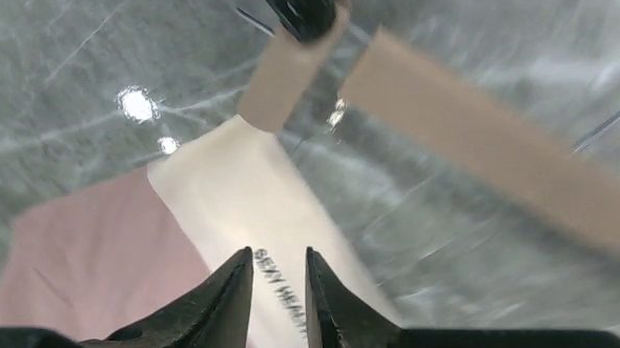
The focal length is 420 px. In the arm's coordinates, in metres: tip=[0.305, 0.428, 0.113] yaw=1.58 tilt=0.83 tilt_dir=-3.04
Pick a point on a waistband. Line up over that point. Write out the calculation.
Waistband: at (264, 212)
Where the gripper would land: (300, 233)
Error right in the image ≈ -0.021 m
Error up in the image ≈ 0.012 m
Image right, in the arm's axes = (cos(yaw), sin(yaw)) = (cos(1.58), sin(1.58)) = (-0.009, 1.000)
Image up, in the arm's axes = (-sin(yaw), cos(yaw)) = (-1.000, -0.009)
Move = error right × image right + error up × image up = -0.021 × (-0.009, 1.000) + 0.012 × (-1.000, -0.009) = (-0.012, -0.021) m
New position = tip + move = (0.305, 0.428) + (-0.012, -0.021) = (0.293, 0.407) m
Distance to move = √((-0.012)² + (-0.021)²) = 0.024 m
Lined up before the move (within 0.02 m)? 0.024 ≥ 0.02, so no
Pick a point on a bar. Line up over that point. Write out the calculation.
Bar: at (473, 138)
Where the gripper would land: (300, 233)
Error right in the image ≈ 0.075 m
Error up in the image ≈ 0.046 m
Image right, in the arm's axes = (cos(yaw), sin(yaw)) = (cos(1.58), sin(1.58)) = (-0.009, 1.000)
Image up, in the arm's axes = (-sin(yaw), cos(yaw)) = (-1.000, -0.009)
Move = error right × image right + error up × image up = 0.075 × (-0.009, 1.000) + 0.046 × (-1.000, -0.009) = (-0.047, 0.075) m
New position = tip + move = (0.305, 0.428) + (-0.047, 0.075) = (0.258, 0.503) m
Distance to move = √((-0.047)² + 0.075²) = 0.089 m
Lined up before the move (within 0.02 m)? 0.089 ≥ 0.02, so no
